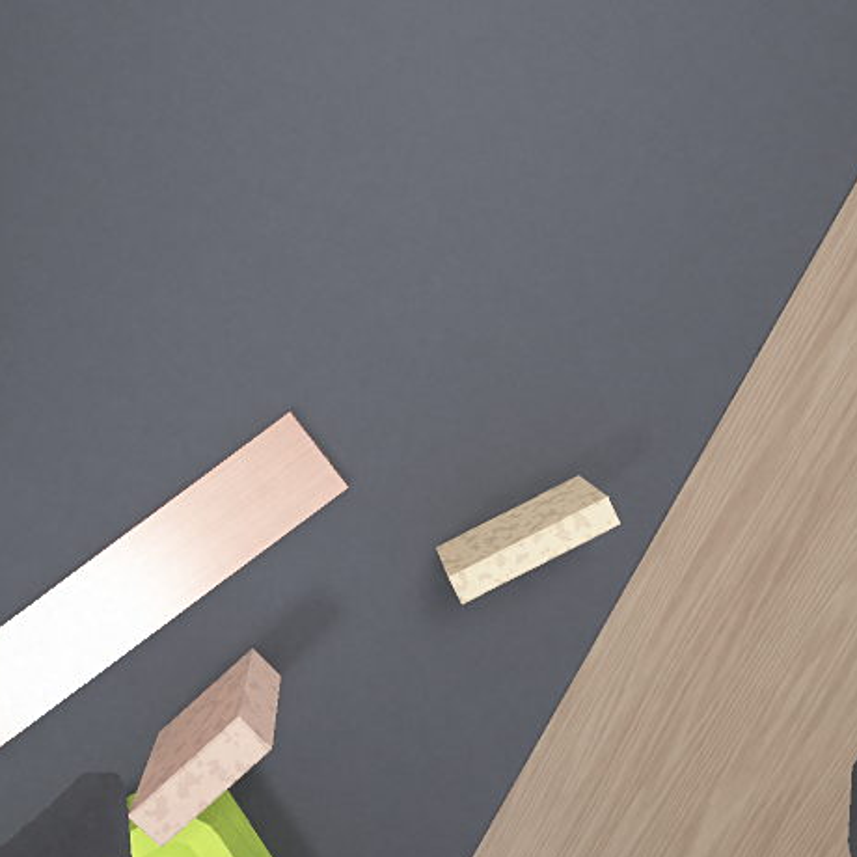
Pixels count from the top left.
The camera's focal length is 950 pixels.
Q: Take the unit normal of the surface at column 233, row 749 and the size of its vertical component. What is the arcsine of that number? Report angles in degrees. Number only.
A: 90
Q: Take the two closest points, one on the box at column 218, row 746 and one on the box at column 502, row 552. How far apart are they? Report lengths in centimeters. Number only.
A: 6.2
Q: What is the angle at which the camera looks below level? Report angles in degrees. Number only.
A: 80
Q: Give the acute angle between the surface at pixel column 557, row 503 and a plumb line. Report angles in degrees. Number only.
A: 0
